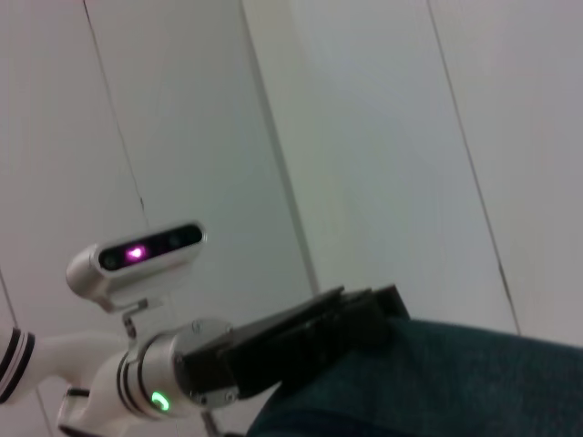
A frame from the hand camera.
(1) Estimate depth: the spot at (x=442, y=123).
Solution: 69.8 centimeters
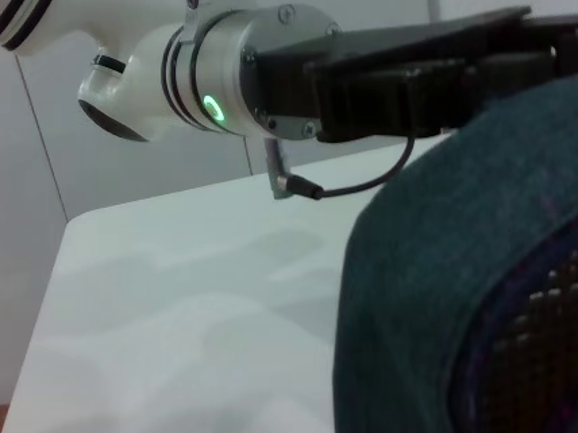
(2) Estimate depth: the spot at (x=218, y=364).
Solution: 49.0 centimeters
